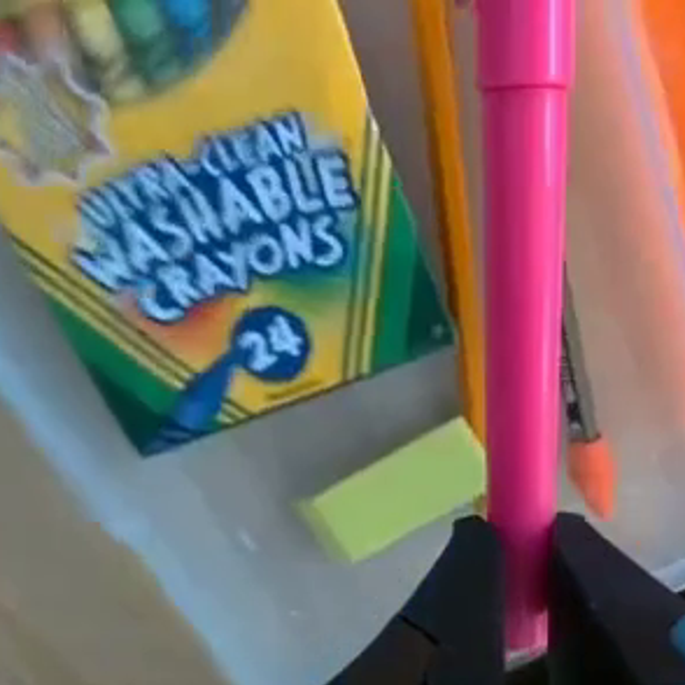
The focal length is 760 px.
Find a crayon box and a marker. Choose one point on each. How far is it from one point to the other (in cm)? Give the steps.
Crayon box: pixel (159, 119), depth: about 13.4 cm
Marker: pixel (588, 453), depth: about 21.1 cm
Difference across the image: about 10.9 cm
Depth difference = 21.1 - 13.4 = 7.7 cm
Straight-line distance = sqrt(difference across the image^2 + depth difference^2) = sqrt(10.9^2 + 7.7^2) = 13.3 cm
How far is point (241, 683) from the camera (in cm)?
22.4
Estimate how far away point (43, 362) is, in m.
0.177
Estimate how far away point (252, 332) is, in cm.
15.2
